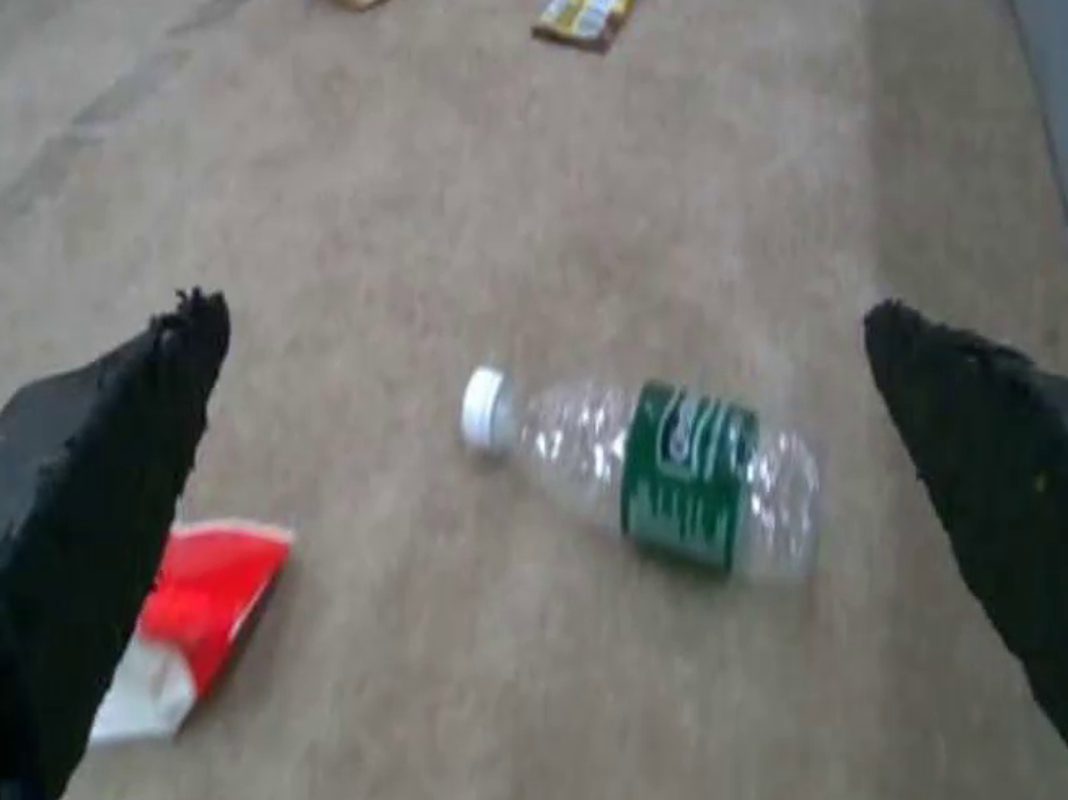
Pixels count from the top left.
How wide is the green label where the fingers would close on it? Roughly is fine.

5 cm

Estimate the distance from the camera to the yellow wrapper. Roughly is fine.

78 cm

